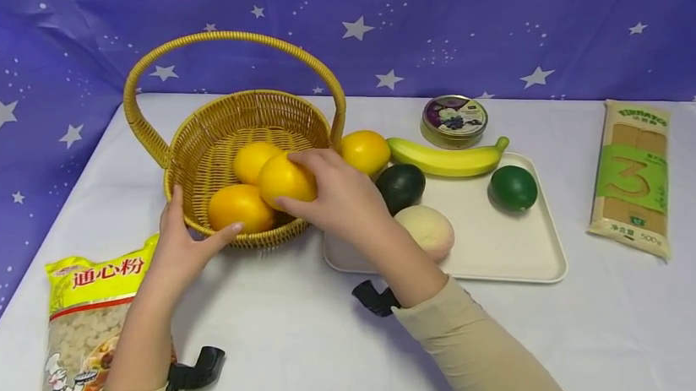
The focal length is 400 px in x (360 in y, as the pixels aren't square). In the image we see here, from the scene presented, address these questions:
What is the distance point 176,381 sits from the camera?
40.5cm

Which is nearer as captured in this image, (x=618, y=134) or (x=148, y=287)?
(x=148, y=287)

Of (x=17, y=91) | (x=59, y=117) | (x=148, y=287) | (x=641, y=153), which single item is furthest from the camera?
(x=641, y=153)

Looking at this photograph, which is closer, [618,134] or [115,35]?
[115,35]

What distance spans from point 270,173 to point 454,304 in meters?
0.245

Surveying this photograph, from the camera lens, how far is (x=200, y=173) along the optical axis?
58.8cm

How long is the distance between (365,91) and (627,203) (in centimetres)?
42.5

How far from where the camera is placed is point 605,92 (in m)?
0.704

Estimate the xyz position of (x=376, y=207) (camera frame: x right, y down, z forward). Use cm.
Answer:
(2.7, 1.2, 39.1)

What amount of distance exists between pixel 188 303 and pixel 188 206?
0.472ft

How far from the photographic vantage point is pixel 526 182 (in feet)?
1.804

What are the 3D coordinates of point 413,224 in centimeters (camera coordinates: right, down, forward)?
(7.7, 3.8, 48.6)

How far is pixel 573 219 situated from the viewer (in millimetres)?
571

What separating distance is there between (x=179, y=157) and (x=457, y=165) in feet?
1.302

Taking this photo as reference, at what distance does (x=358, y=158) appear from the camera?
1.801 ft

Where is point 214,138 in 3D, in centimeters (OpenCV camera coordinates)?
(-21.4, -10.1, 61.5)

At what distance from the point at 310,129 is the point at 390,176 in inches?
6.17

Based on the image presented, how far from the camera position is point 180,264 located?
0.409m

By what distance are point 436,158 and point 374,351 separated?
0.291 meters

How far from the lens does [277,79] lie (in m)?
0.651

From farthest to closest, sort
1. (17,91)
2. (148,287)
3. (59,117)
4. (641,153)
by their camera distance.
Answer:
(641,153) → (59,117) → (17,91) → (148,287)

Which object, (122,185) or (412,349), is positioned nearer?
(412,349)

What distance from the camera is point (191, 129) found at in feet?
1.846
